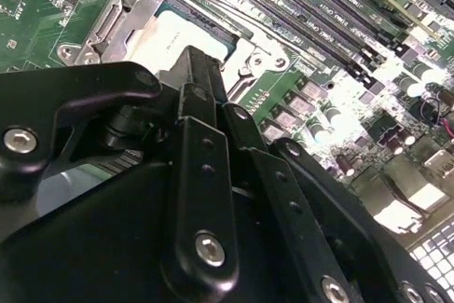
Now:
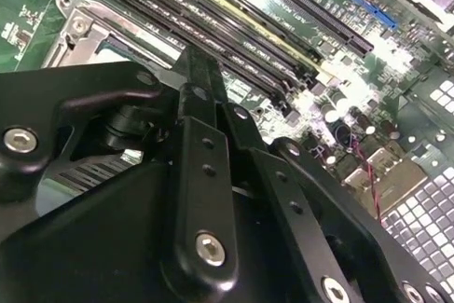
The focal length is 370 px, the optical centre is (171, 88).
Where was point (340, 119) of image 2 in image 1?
[421, 95]
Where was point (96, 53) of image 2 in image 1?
[155, 16]
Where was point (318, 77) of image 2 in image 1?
[407, 43]
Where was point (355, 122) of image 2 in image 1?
[435, 99]
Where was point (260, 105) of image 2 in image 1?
[332, 79]
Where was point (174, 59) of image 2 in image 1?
[242, 24]
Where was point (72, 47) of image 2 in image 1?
[127, 9]
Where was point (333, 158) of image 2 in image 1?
[412, 139]
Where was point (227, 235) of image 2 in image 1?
on the gripper
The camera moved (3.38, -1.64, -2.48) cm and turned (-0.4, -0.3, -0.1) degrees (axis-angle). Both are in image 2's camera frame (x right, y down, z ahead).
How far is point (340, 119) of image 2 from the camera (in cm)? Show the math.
Match in image 1: (421, 95)
Lens distortion: small
Without the rotation = (421, 95) rotated by (0.4, 0.3, 0.1) degrees = (424, 93)
Disparity in x = 424 - 340 = 84 px
Pixels from centre = 424 - 171 = 253 px
Depth = (focal length * move right - pixels from centre * move ahead) / disparity = (370 * 3.38 - 253 * (-2.48)) / 84 = (1250.6 - (-627.44)) / 84 = 1878.04 / 84 = 22.4 cm
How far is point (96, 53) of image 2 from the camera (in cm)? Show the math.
Match in image 1: (155, 16)
Lens distortion: small
Without the rotation = (155, 16) rotated by (0.4, 0.3, 0.1) degrees = (157, 13)
Disparity in x = 157 - 96 = 61 px
Pixels from centre = 157 - 171 = -14 px
Depth = (focal length * move right - pixels from centre * move ahead) / disparity = (370 * 3.38 - (-14) * (-2.48)) / 61 = (1250.6 - 34.72) / 61 = 1215.88 / 61 = 19.9 cm
